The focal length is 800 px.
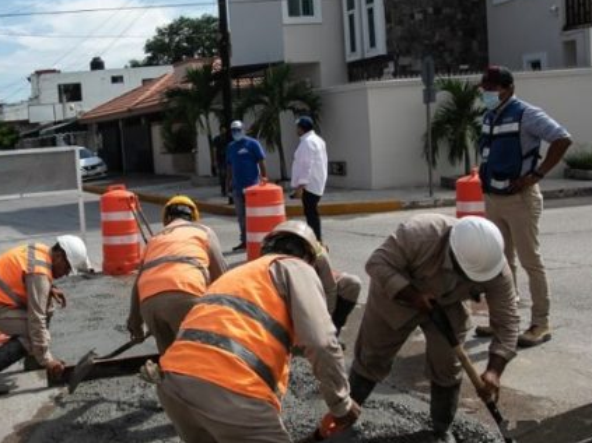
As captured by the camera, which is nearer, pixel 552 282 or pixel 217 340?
pixel 217 340

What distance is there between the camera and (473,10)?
2585 cm

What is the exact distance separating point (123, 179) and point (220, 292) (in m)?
30.3

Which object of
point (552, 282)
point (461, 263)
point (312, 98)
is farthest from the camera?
point (312, 98)

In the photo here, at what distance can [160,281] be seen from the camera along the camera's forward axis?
426 centimetres

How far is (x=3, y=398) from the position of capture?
5.31 metres

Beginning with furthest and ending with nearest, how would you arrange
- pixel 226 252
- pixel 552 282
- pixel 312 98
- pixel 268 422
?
pixel 312 98 → pixel 226 252 → pixel 552 282 → pixel 268 422

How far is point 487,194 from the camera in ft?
20.9

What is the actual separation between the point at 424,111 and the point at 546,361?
13.7 metres

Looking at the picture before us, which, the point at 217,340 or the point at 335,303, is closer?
the point at 217,340

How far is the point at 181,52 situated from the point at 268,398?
2543 inches

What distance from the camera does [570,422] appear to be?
154 inches

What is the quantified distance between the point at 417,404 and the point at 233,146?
736 centimetres

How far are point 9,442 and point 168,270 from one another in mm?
1465

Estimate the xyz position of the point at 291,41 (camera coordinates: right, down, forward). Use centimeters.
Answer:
(-22, -577, 2560)

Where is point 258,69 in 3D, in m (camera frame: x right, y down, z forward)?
(-1.33, -5.06, 26.43)

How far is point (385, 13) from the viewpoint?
24576mm

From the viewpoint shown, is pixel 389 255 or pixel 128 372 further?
pixel 128 372

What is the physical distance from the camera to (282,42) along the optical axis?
25.5 m

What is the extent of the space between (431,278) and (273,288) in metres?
1.34

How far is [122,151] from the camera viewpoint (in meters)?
38.0

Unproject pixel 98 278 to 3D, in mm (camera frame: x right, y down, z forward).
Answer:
(-2452, 711, 9622)

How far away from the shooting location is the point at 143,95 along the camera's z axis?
107ft
